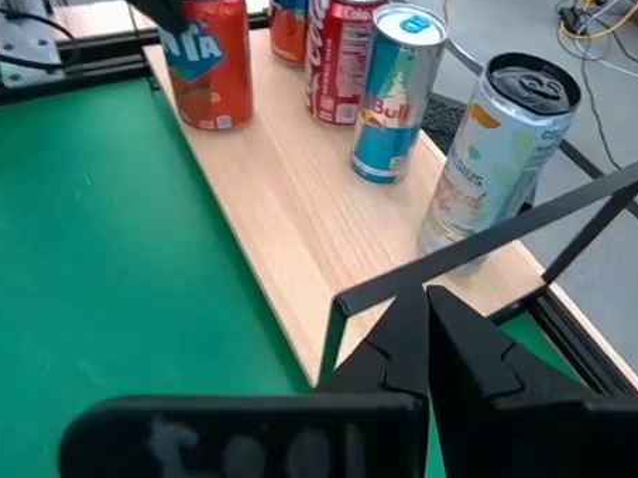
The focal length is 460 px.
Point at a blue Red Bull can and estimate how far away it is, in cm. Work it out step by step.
Position in the image: (394, 95)
Opposite edges: (384, 183), (415, 5)
Size in the image = sqrt((415 - 384)**2 + (183 - 5)**2) = 181 px
Actual size ~ 14.1 cm
Depth = focal length * actual size / size in the image = 460 * 14.1 / 181 = 35.8 cm
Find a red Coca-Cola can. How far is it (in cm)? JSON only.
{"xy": [345, 47], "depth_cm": 36.6}
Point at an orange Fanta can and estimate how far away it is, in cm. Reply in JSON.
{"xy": [211, 52], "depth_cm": 34.0}
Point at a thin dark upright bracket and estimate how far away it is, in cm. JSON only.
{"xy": [490, 246], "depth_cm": 20.7}
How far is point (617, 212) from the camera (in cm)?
29.2
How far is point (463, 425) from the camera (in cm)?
7.2
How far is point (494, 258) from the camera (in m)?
0.378
